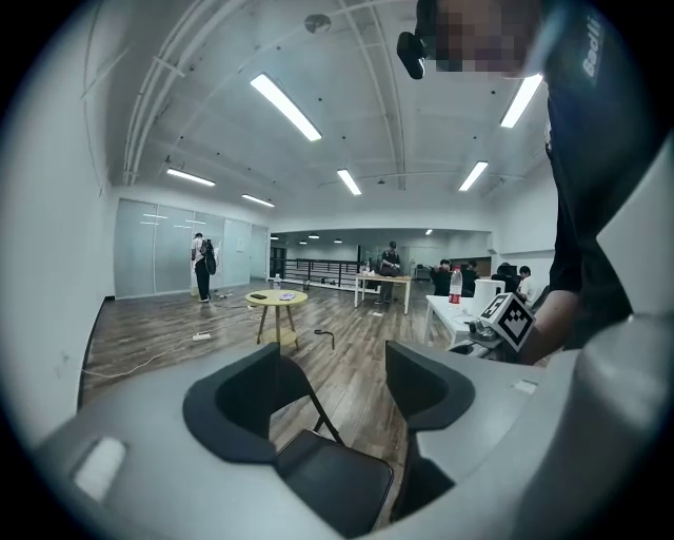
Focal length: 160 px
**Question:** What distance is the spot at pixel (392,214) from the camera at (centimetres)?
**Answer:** 446 cm

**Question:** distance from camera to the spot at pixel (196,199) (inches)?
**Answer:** 136 in

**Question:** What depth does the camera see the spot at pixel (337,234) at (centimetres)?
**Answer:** 541 cm

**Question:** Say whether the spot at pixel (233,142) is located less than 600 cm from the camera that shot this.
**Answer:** yes

